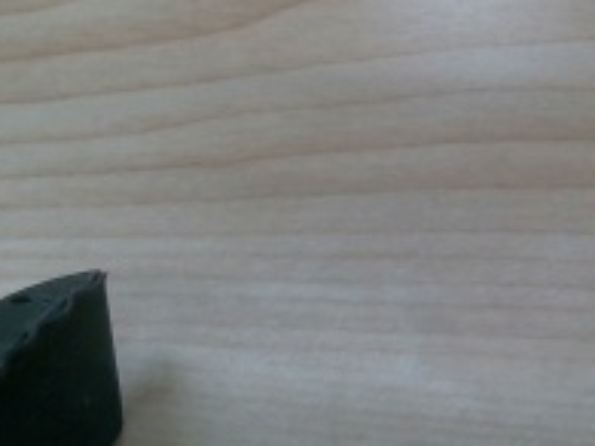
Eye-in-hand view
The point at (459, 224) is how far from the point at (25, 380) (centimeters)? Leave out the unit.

6.8

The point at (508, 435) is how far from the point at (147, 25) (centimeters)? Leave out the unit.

10.2

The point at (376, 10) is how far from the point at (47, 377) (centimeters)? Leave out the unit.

9.5

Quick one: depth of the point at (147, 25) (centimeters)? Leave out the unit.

13.8

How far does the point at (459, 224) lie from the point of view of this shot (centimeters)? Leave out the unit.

10.9

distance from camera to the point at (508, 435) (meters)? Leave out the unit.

0.091

